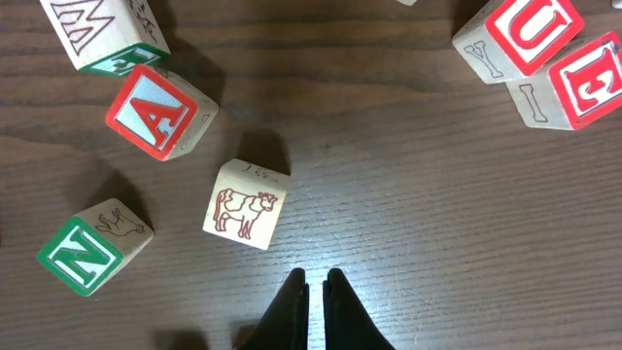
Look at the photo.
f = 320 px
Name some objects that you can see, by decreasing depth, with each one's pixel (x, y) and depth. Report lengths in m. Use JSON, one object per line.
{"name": "wooden alphabet block", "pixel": [101, 239], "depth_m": 0.138}
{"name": "wooden alphabet block", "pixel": [247, 200], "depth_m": 0.134}
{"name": "wooden alphabet block", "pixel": [583, 85], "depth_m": 0.127}
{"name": "wooden alphabet block", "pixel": [157, 111], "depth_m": 0.127}
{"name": "wooden alphabet block", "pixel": [507, 40], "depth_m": 0.124}
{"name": "wooden alphabet block", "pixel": [102, 37], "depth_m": 0.121}

